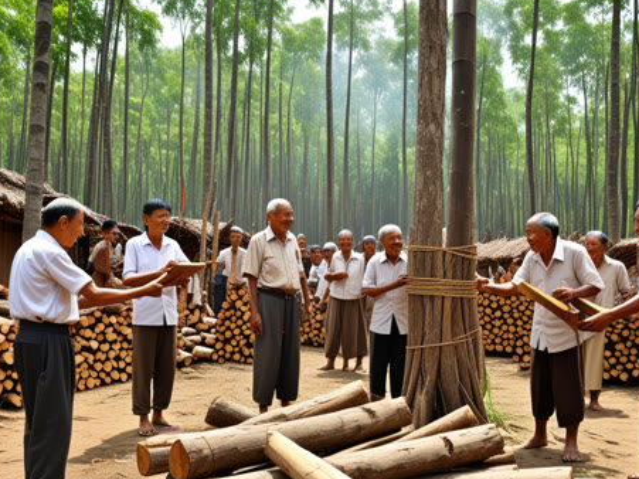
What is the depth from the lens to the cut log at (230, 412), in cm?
315.0
